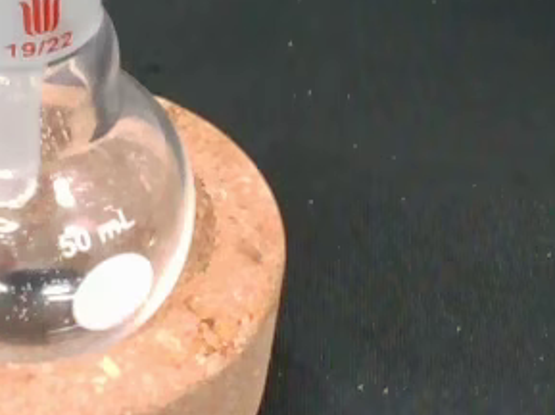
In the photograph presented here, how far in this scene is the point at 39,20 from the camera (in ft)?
0.469

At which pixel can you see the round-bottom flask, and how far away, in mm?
(25,206), 161 mm

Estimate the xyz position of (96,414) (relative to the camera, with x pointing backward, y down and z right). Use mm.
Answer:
(-159, 27, -24)

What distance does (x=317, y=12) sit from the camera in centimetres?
29.2

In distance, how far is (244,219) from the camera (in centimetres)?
18.9

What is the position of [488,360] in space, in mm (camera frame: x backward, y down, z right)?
(-213, 27, 37)

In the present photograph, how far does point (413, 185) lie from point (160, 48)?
7.0cm

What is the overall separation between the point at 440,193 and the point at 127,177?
0.314 feet

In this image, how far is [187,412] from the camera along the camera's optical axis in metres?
0.167

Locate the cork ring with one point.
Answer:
[25, 389]

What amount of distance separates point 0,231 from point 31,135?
1.4 cm

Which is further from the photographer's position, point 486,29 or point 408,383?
point 486,29

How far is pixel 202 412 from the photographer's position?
170mm

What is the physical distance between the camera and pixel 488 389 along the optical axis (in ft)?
0.684

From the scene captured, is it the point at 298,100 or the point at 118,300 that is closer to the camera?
the point at 118,300

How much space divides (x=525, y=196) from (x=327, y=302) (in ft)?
0.183

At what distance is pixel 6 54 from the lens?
0.146 m

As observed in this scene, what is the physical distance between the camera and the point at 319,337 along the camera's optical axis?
0.212m

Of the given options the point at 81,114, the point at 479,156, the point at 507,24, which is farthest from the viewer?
the point at 507,24
